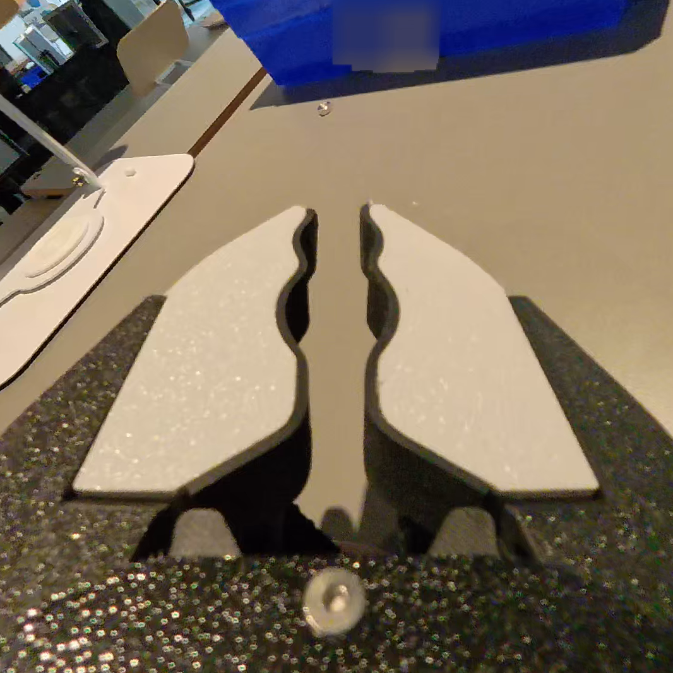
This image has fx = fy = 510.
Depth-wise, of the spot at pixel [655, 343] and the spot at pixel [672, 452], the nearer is the spot at pixel [672, 452].
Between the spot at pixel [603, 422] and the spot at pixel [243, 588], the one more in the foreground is the spot at pixel [243, 588].
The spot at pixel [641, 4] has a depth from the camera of 25.2 centimeters.
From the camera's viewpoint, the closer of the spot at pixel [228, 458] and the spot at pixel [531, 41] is the spot at pixel [228, 458].
